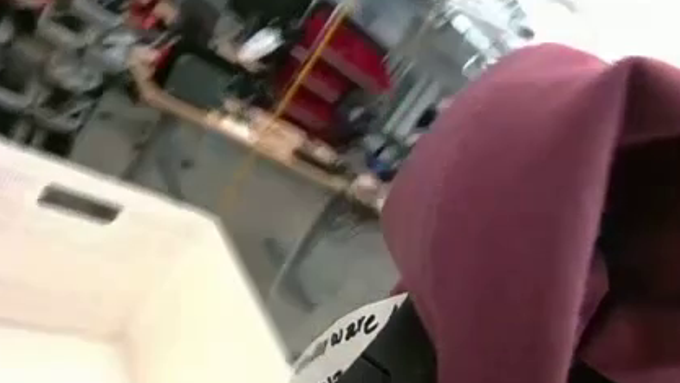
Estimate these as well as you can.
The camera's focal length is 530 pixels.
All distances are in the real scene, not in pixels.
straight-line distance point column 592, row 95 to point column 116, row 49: 229.7 cm
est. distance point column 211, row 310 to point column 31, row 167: 23.7 cm
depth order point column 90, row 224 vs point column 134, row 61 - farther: point column 134, row 61
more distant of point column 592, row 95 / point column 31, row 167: point column 31, row 167
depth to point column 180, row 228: 68.2 cm
